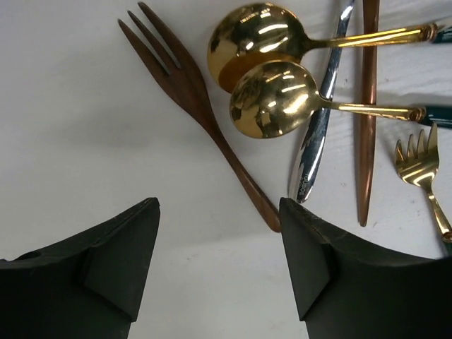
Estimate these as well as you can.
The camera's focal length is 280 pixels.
how much left or right till im lined up with the fork at (181,80)
A rough figure will do. Reply in plain English.
Maybe 2 centimeters left.
In order to align with the spoon at (275,97), should the arm translate left or right? Reply in plain English.
For the spoon at (275,97), it's right.
The spoon at (275,97) — depth? A rough figure will do. Reply in plain English.
It's about 12 centimeters away.
Tell me the along-axis distance from the gripper's tips to the fork at (181,80). A rough figure will do. Reply in plain English.
Estimated 5 centimeters.
